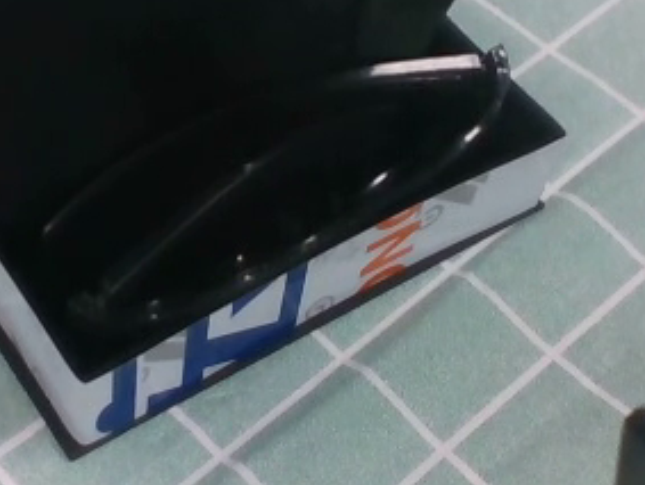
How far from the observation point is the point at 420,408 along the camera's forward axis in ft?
1.26

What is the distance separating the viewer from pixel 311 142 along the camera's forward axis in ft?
1.25

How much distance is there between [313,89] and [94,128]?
0.07 meters

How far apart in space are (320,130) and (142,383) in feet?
0.29

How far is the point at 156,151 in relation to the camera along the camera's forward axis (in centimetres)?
36.7

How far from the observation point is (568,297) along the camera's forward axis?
414 mm

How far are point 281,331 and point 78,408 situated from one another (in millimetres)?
67

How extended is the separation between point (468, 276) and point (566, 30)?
0.12 m

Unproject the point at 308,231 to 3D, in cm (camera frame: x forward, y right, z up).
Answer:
(36.3, -0.4, 0.3)

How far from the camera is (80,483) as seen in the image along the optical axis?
35.6 centimetres

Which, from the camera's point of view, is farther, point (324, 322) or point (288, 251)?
point (324, 322)

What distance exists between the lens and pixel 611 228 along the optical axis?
1.414 ft

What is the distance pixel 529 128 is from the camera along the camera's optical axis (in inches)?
15.85

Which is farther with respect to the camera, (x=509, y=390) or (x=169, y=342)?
(x=509, y=390)

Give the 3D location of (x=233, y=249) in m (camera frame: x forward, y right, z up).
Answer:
(0.357, -0.023, -0.002)

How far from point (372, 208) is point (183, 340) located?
0.210 ft

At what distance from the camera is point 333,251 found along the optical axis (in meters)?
0.36

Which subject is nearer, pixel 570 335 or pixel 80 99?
pixel 80 99

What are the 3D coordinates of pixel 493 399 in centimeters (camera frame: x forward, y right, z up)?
(38.9, 4.7, -4.4)

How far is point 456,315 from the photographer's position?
0.40 m

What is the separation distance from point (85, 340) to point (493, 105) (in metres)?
0.14
